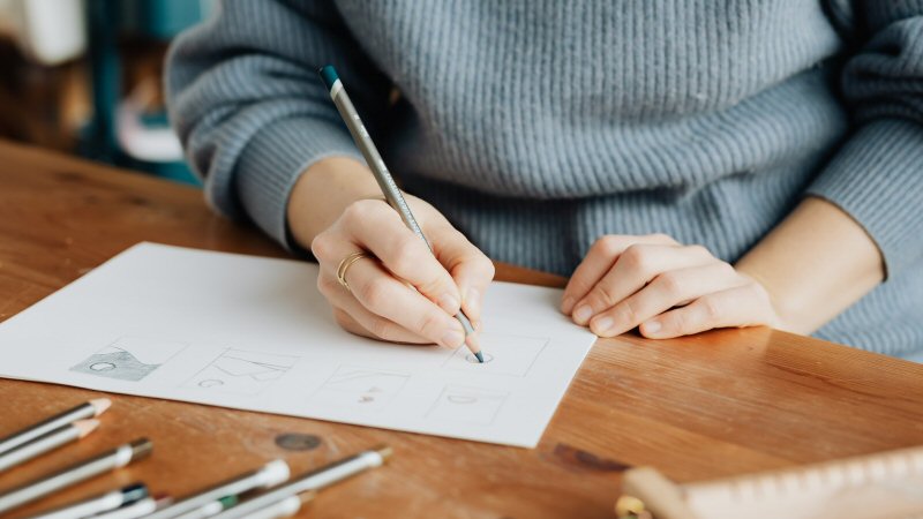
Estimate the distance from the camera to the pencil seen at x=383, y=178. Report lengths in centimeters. 72.1 centimetres
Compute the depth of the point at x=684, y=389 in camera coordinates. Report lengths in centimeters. 67.3 centimetres
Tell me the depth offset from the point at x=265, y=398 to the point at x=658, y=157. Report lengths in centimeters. 17.9 centimetres
